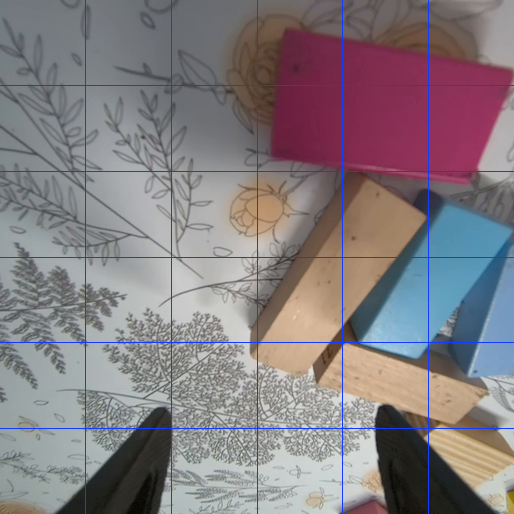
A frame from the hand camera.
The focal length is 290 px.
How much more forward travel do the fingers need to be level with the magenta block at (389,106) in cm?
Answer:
About 2 cm.
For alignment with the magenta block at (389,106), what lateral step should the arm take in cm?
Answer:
Best guess: 3 cm right.
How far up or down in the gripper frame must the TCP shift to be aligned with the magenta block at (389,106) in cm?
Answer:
Jog 9 cm up.
